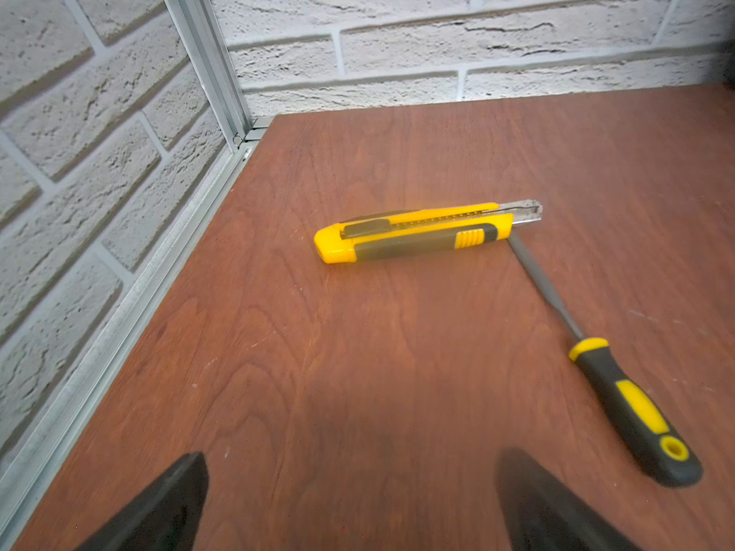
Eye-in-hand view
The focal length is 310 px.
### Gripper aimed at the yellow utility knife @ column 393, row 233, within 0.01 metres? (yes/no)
No.

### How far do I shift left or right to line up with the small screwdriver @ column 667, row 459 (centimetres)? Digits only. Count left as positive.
-12.2

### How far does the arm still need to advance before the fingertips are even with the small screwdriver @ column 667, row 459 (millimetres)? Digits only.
16

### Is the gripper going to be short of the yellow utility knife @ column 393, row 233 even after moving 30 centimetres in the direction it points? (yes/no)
No.

